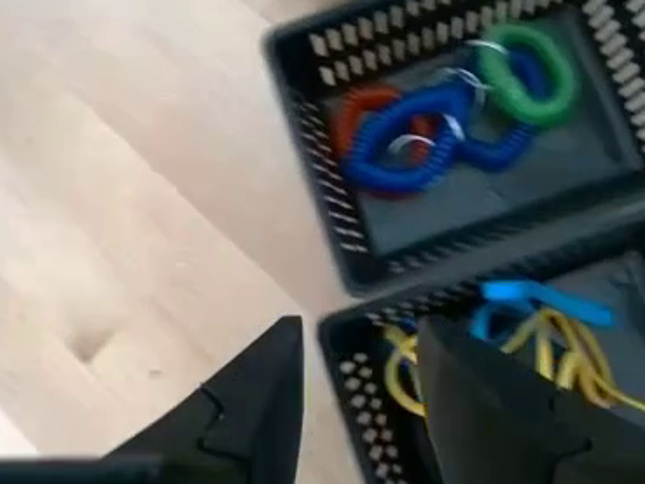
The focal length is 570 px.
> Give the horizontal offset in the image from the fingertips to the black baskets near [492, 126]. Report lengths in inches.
Right by 2.8 in
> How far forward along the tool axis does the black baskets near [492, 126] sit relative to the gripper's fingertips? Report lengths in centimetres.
~17.0 cm
